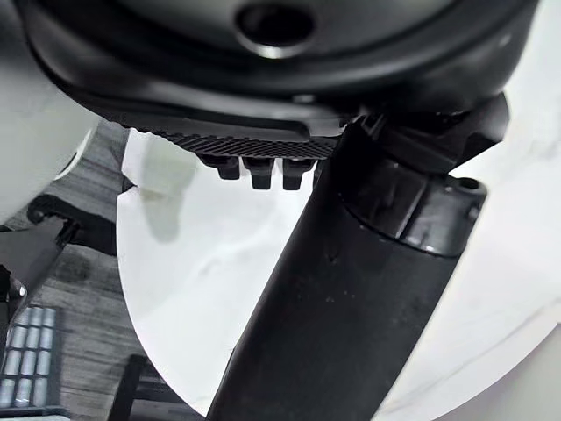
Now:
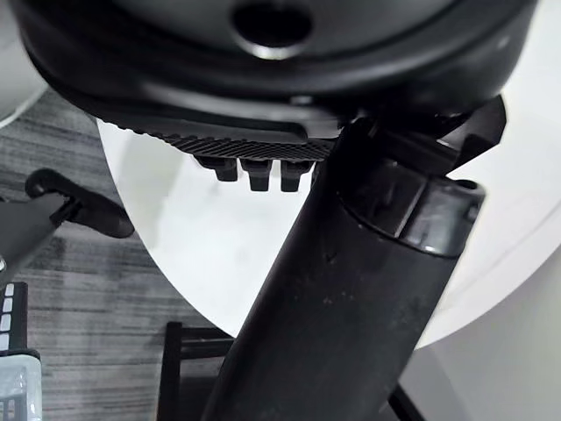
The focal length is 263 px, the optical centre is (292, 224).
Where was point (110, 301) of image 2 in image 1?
[81, 322]
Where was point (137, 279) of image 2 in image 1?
[113, 306]
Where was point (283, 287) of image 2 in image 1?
on the gripper
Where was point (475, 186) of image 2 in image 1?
on the gripper
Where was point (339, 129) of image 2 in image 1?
on the gripper
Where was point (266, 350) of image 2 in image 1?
on the gripper
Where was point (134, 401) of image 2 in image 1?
out of view
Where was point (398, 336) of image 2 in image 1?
on the gripper
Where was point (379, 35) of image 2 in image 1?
on the gripper
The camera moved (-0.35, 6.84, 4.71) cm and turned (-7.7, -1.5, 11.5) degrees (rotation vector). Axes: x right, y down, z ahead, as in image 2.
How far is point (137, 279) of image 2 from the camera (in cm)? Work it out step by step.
Match in image 1: (113, 306)
Lens distortion: small
Without the rotation = (113, 306) rotated by (7.7, 1.5, -11.5) degrees = (145, 299)
Parallax in y = 299 - 279 = 20 px
Pixels from centre = 299 - 224 = 75 px
Depth = (focal length * move down - pixels from centre * move ahead) / parallax = (263 * 6.84 - 75 * 4.71) / 20 = (1798.92 - 353.25) / 20 = 1445.67 / 20 = 72.3 cm
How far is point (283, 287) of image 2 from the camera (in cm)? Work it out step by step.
Match in image 1: it moves with the camera, so can't triangulate
Estimated depth: about 6.2 cm
